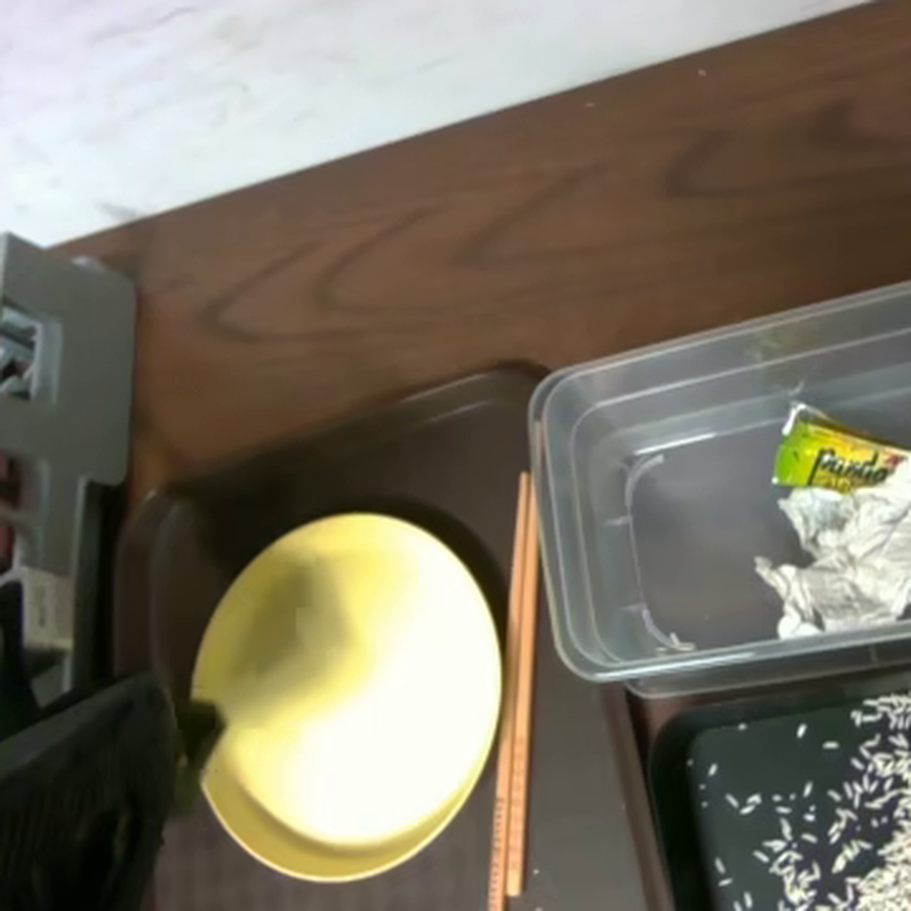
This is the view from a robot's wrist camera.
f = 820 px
What lateral correction lines the TCP up with the wrapper at x=846, y=461, in centimetres? right 12.6 cm
Report the distance the wrapper at x=846, y=461 lies ahead of the fingertips along the gripper's heading. Give it in centimetres. 27.5 cm
